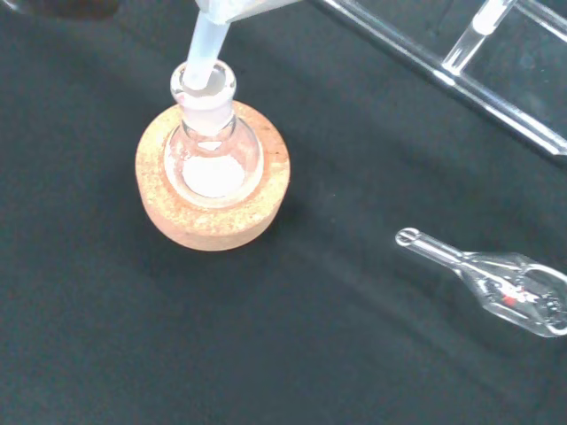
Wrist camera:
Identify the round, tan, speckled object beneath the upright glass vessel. It is a cork ring used as a flask stand.
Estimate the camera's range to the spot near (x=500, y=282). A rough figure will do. 29 centimetres, roughly.
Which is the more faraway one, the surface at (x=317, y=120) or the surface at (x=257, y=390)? The surface at (x=317, y=120) lies farther out.
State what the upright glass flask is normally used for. It is normally used to hold, mix or heat liquids in a chemistry lab.
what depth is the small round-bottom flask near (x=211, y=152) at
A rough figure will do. I'd estimate 25 centimetres.
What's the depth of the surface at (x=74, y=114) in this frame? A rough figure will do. About 30 centimetres from the camera.
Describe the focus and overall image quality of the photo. Slightly soft and grainy, with bright glare.
